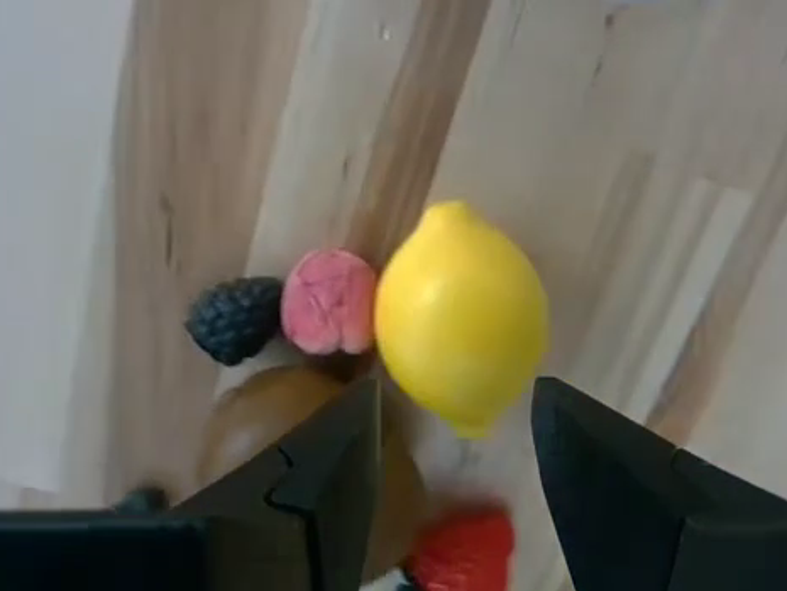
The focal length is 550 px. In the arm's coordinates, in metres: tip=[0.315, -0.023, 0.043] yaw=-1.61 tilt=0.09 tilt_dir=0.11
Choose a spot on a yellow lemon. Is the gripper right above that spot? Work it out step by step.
Yellow lemon: at (461, 314)
Going straight down, the gripper lands at: (460, 363)
Offset right in the image ≈ 0.000 m
Offset up in the image ≈ 0.012 m
Image right, in the arm's axes = (cos(yaw), sin(yaw)) = (cos(-1.61), sin(-1.61)) = (-0.039, -0.999)
Image up, in the arm's axes = (-sin(yaw), cos(yaw)) = (0.999, -0.039)
Move = offset right × image right + offset up × image up = 0.000 × (-0.039, -0.999) + 0.012 × (0.999, -0.039) = (0.012, 0.000) m
Target = tip + move = (0.315, -0.023) + (0.012, 0.000) = (0.327, -0.023) m
Length of the move = √(0.012² + 0.000²) = 0.012 m
Lined up (within 0.02 m)? 0.012 < 0.02, so yes
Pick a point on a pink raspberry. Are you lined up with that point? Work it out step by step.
Pink raspberry: at (329, 303)
Going straight down, the gripper lands at: (460, 363)
Offset right in the image ≈ -0.034 m
Offset up in the image ≈ 0.010 m
Image right, in the arm's axes = (cos(yaw), sin(yaw)) = (cos(-1.61), sin(-1.61)) = (-0.039, -0.999)
Image up, in the arm's axes = (-sin(yaw), cos(yaw)) = (0.999, -0.039)
Move = offset right × image right + offset up × image up = -0.034 × (-0.039, -0.999) + 0.010 × (0.999, -0.039) = (0.011, 0.034) m
Target = tip + move = (0.315, -0.023) + (0.011, 0.034) = (0.326, 0.011) m
Length of the move = √(0.011² + 0.034²) = 0.036 m
Lined up (within 0.02 m)? 0.036 ≥ 0.02, so no
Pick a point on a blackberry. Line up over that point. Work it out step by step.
Blackberry: at (232, 319)
Going straight down, the gripper lands at: (460, 363)
Offset right in the image ≈ -0.061 m
Offset up in the image ≈ 0.006 m
Image right, in the arm's axes = (cos(yaw), sin(yaw)) = (cos(-1.61), sin(-1.61)) = (-0.039, -0.999)
Image up, in the arm's axes = (-sin(yaw), cos(yaw)) = (0.999, -0.039)
Move = offset right × image right + offset up × image up = -0.061 × (-0.039, -0.999) + 0.006 × (0.999, -0.039) = (0.008, 0.061) m
Target = tip + move = (0.315, -0.023) + (0.008, 0.061) = (0.323, 0.038) m
Length of the move = √(0.008² + 0.061²) = 0.062 m
Lined up already (within 0.02 m)? 0.062 ≥ 0.02, so no
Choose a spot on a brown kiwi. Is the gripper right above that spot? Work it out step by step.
Brown kiwi: at (254, 417)
Going straight down, the gripper lands at: (460, 363)
Offset right in the image ≈ -0.052 m
Offset up in the image ≈ -0.016 m
Image right, in the arm's axes = (cos(yaw), sin(yaw)) = (cos(-1.61), sin(-1.61)) = (-0.039, -0.999)
Image up, in the arm's axes = (-sin(yaw), cos(yaw)) = (0.999, -0.039)
Move = offset right × image right + offset up × image up = -0.052 × (-0.039, -0.999) + (-0.016) × (0.999, -0.039) = (-0.014, 0.053) m
Target = tip + move = (0.315, -0.023) + (-0.014, 0.053) = (0.301, 0.030) m
Length of the move = √((-0.014)² + 0.053²) = 0.055 m
Lined up (within 0.02 m)? 0.055 ≥ 0.02, so no
